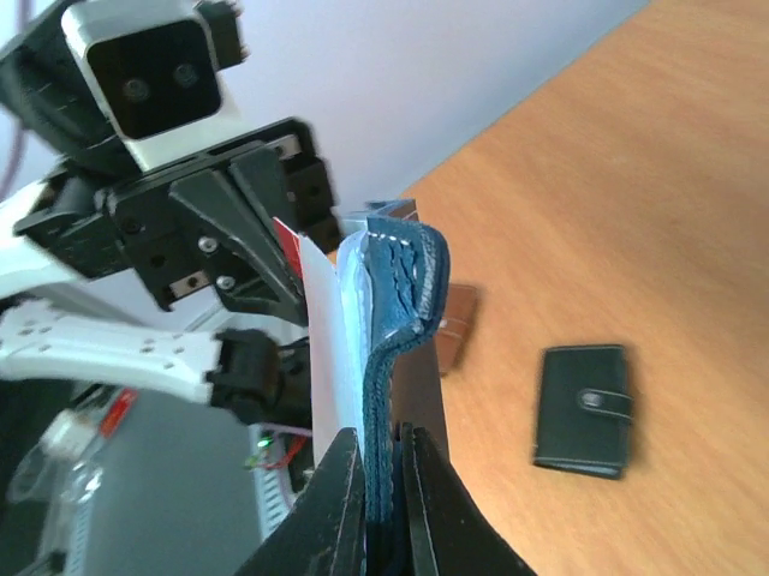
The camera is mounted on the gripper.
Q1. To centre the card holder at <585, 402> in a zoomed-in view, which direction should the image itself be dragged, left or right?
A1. left

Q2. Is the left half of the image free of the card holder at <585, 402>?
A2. yes

